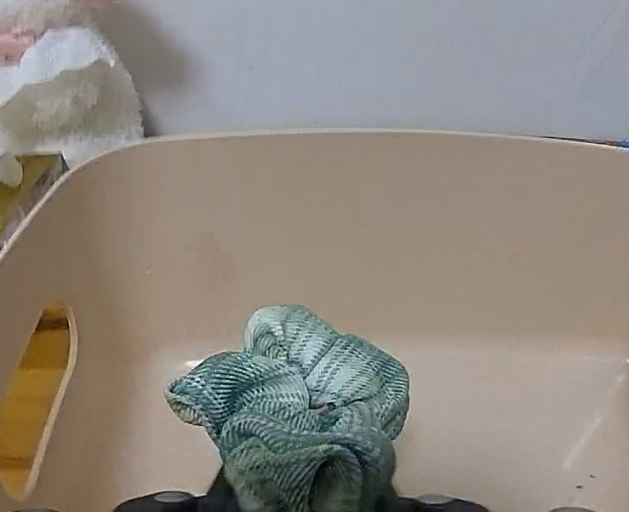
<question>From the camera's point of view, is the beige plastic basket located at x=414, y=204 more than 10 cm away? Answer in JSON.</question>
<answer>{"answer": true}</answer>
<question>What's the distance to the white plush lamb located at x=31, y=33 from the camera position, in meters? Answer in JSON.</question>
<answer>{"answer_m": 0.370}</answer>
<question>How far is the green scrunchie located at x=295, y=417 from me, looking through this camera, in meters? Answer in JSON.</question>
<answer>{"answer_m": 0.145}</answer>
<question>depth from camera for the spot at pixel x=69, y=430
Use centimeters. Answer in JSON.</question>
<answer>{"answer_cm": 21.4}</answer>
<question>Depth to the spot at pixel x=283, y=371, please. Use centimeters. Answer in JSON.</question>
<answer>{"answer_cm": 15.9}</answer>
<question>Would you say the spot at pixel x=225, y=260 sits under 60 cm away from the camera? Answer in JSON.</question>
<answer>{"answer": true}</answer>
